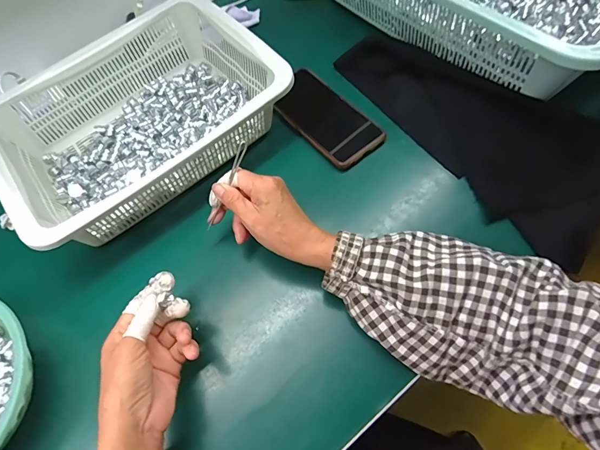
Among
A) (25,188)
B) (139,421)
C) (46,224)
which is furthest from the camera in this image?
(25,188)

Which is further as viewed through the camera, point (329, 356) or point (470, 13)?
point (470, 13)

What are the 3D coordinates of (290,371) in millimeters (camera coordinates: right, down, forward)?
(-10, 140, 362)

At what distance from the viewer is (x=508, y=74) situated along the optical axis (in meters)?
0.443

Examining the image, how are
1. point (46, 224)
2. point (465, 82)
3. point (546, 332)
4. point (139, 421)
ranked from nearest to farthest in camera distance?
point (139, 421), point (546, 332), point (46, 224), point (465, 82)

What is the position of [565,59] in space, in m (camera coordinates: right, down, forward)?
(0.240, -0.150, 0.363)

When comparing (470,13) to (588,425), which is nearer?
(588,425)

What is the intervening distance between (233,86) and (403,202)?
0.886 feet

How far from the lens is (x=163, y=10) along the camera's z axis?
20.09 inches

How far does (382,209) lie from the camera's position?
1.441 feet

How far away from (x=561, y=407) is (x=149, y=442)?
0.980 feet

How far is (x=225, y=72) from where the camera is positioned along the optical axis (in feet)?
1.766

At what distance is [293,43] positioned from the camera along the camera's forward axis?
631 mm

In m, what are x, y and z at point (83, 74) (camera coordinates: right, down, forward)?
(-0.317, -0.220, 0.530)

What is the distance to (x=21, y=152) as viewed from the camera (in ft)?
1.491

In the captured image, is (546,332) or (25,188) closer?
(546,332)

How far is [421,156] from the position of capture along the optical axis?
46.6 centimetres

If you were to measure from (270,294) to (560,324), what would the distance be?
0.812ft

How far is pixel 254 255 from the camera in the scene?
414 millimetres

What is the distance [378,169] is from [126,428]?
0.364 m

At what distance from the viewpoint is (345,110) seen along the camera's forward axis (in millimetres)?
495

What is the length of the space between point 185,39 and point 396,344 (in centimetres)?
49.0

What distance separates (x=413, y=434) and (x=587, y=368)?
1.028 feet
